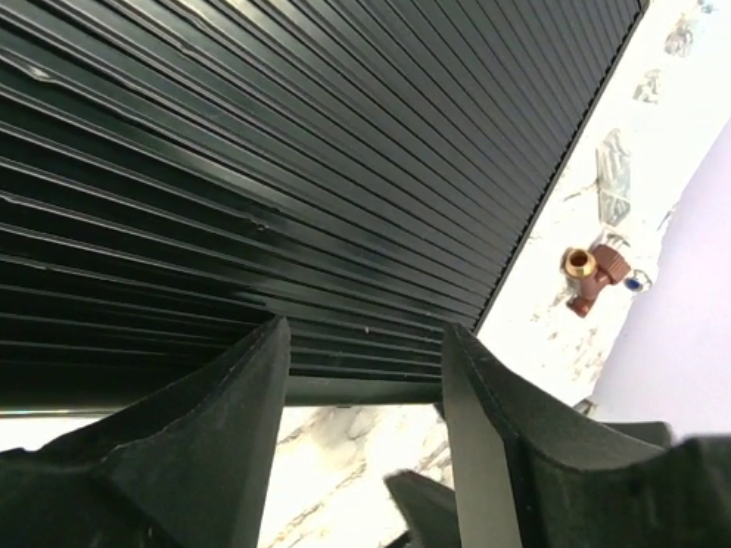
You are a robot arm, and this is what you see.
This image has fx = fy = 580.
### Determine whether the point at (417, 46) is positioned farther from the camera than the point at (462, 92). Return a boolean.
false

### Is it the point at (183, 450) or the point at (394, 374) that's closer to the camera? Reply in plain English.
Of the point at (183, 450) and the point at (394, 374), the one in front from the camera's view is the point at (183, 450).

### Between the point at (108, 452) and the point at (394, 374), what's the distance? Reply in plain English.
The estimated distance from the point at (394, 374) to the point at (108, 452) is 149mm.

### Depth order question: does the point at (292, 217) come after the point at (108, 452) going away from the camera? Return a boolean.
true

### How far apart, point to point, are the point at (462, 92) and the point at (417, 46)? Reply in plain English.
The Euclidean distance from the point at (462, 92) to the point at (417, 46) measures 28mm.

### In this picture, how far from the camera is the point at (204, 108)? Reply in plain English.
Looking through the camera, the point at (204, 108) is about 107mm away.

